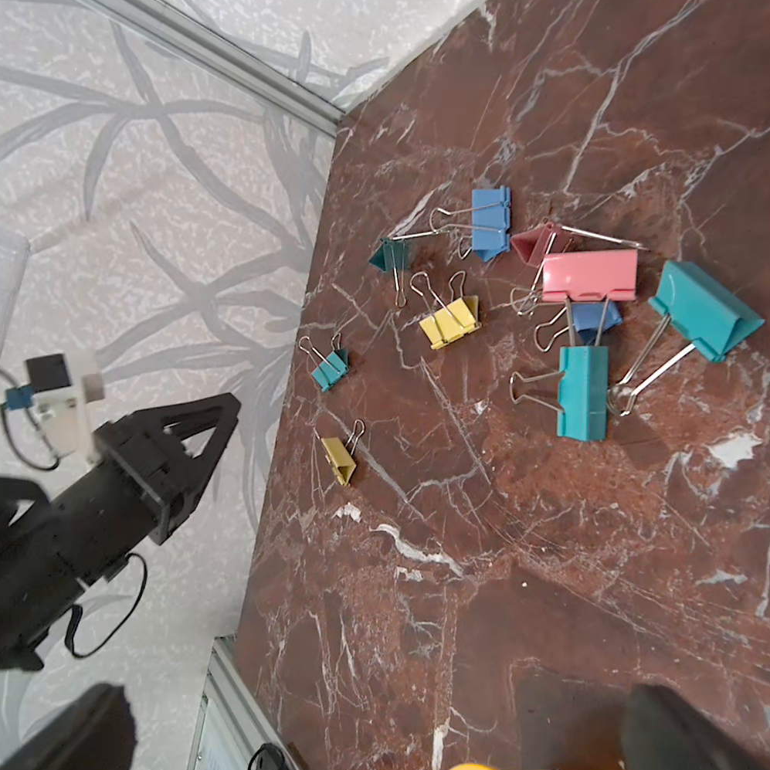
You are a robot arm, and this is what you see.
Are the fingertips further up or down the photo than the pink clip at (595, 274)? Down.
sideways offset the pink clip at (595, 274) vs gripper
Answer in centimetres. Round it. 13 centimetres to the right.
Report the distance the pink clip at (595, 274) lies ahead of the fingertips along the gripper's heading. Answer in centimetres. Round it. Around 24 centimetres.
